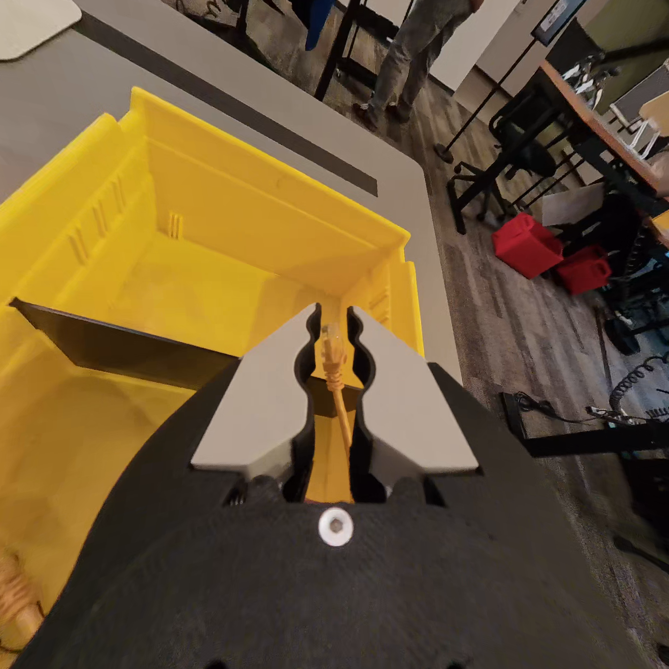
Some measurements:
The photo places the surface at x=602, y=358 at a depth of 236 cm.
The real-world distance between the surface at x=483, y=473 and the yellow bin near x=253, y=203 is approximately 23 cm.
Straight-line distance, the black divider near x=127, y=347 to the surface at x=611, y=38: 742 cm.
The distance between the lens and the yellow bin near x=253, y=203 is 22 cm.
From the viewpoint of this photo, the surface at x=611, y=38 is 424 cm away.
From the lens, the black divider near x=127, y=347 is about 15 cm away.
The estimated depth of the surface at x=426, y=493 from the camera is 6 cm.
Relative to the camera, the surface at x=234, y=383 sits at a depth of 8 cm.
